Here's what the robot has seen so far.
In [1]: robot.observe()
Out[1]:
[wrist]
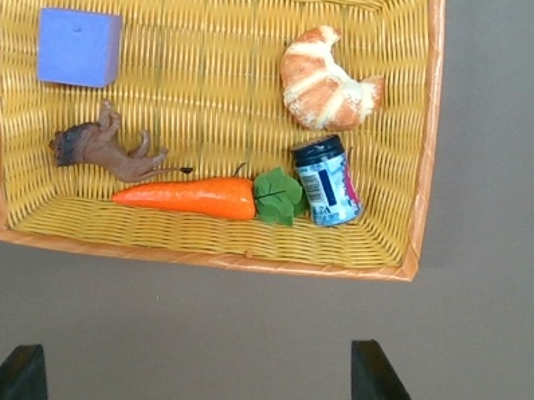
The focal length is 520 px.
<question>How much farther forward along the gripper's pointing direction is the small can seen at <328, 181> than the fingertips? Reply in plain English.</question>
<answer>Around 31.3 centimeters to go.</answer>
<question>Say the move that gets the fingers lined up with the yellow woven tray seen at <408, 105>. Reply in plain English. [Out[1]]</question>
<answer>You'd go 17.1 centimeters right and 7.4 centimeters up.</answer>
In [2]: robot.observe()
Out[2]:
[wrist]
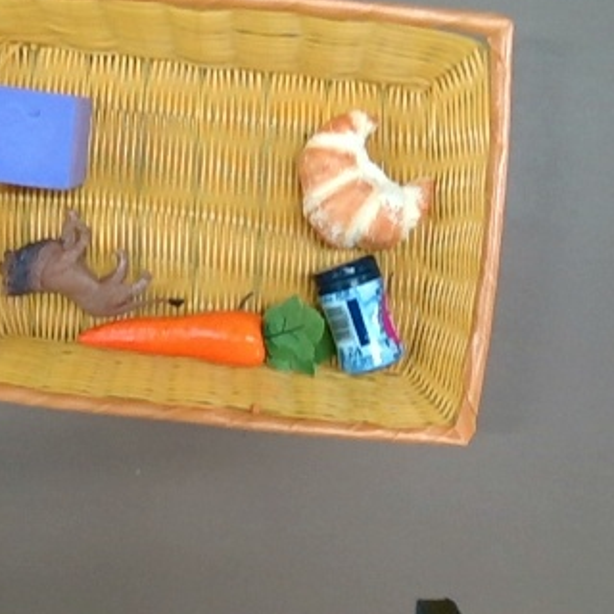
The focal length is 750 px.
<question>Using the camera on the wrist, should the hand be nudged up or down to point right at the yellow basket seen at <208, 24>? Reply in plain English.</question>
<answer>Nudge it up.</answer>
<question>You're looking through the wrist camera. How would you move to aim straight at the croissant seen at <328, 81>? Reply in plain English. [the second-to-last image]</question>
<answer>I'd say 9.7 centimeters right and 9.5 centimeters up.</answer>
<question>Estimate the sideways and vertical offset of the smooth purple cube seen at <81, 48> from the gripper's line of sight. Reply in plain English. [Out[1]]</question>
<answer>Jog 11.9 centimeters left and 12.2 centimeters up.</answer>
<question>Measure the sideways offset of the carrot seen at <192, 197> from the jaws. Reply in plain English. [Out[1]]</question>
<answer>Close to 2.7 centimeters left.</answer>
